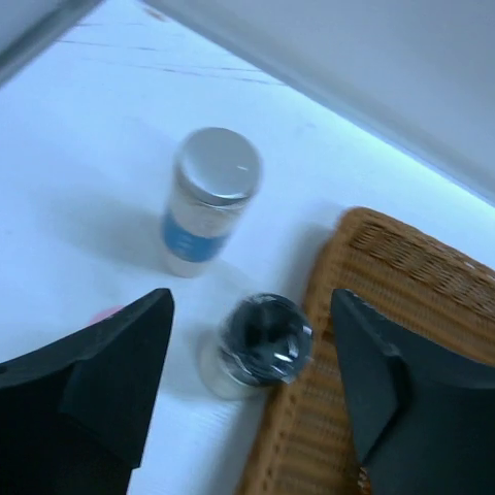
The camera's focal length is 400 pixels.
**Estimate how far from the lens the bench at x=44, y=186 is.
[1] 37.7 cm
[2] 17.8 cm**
[1]

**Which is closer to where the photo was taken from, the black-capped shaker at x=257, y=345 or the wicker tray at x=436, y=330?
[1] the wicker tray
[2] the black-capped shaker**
[2]

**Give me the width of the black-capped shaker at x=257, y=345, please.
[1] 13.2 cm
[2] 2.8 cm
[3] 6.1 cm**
[3]

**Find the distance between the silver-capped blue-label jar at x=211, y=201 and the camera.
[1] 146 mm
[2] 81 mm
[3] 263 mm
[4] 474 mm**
[3]

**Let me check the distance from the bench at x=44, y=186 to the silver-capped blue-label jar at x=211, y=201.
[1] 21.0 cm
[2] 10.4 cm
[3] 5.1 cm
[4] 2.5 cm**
[1]

